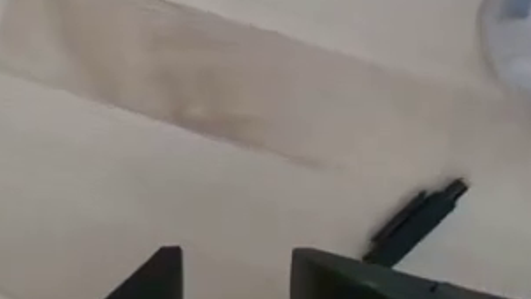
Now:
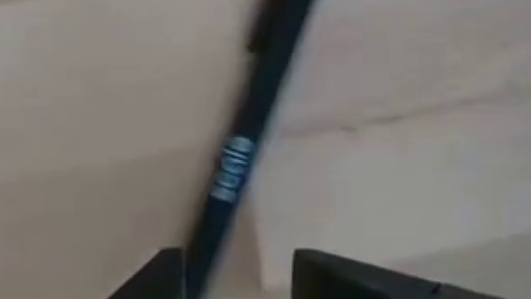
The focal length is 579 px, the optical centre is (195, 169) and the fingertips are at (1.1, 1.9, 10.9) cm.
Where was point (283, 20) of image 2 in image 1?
[403, 233]
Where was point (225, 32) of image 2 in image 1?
[363, 223]
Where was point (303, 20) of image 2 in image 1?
[414, 240]
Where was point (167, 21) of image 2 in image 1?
[331, 200]
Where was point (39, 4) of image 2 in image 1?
[266, 156]
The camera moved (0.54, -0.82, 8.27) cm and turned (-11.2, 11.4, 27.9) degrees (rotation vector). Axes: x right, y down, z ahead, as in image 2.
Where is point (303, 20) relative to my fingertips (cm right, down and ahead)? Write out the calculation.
Match in image 1: (414, 240)
Lens distortion: small, but the shift is too small to rely on once the turn is undone
Estimated depth ≈ 15.0 cm
Right of the camera = (x - centre x) · depth / focal length = (303 - 195) · 15.0 / 579 = 2.8 cm
Down from the camera = (y - centre y) · depth / focal length = (20 - 169) · 15.0 / 579 = -3.9 cm
Offset = (right, down, depth) - fingertips = (2.8, -3.9, 15.0) - (1.1, 1.9, 10.9) = (1.7, -5.8, 4.1) cm
Between the fingers? no
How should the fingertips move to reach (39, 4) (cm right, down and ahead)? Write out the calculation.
Match in image 1: (266, 156)
Lens distortion: small
With the camera's turn undone = (266, 156) rotated by (11.2, -11.4, -27.9) degrees = (112, 40)
Parallax in x = 112 - 39 = 73 px
Pixels from centre = 112 - 195 = -83 px
Depth = (focal length · move right - pixels from centre · move ahead) / parallax = (579 · 0.54 - (-83) · 8.27) / 73 = (312.66 - (-686.41)) / 73 = 999.07 / 73 = 13.7 cm
Right of the camera = (x - centre x) · depth / focal length = (39 - 195) · 13.7 / 579 = -3.7 cm
Down from the camera = (y - centre y) · depth / focal length = (4 - 169) · 13.7 / 579 = -3.9 cm
Offset = (right, down, depth) - fingertips = (-3.7, -3.9, 13.7) - (1.1, 1.9, 10.9) = (-4.8, -5.8, 2.8) cm
Between the fingers? no
